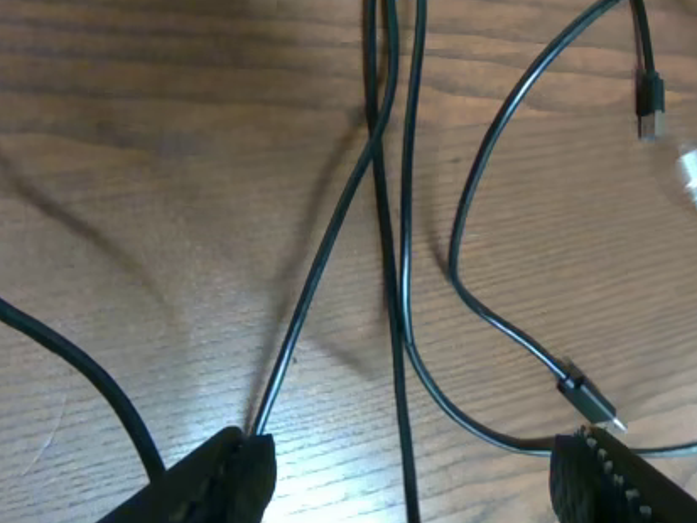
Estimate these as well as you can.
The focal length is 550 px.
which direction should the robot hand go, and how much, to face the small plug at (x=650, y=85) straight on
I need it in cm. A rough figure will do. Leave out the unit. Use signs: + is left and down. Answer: (-13, -3)
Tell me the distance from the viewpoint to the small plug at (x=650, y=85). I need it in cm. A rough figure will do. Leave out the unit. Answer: 30
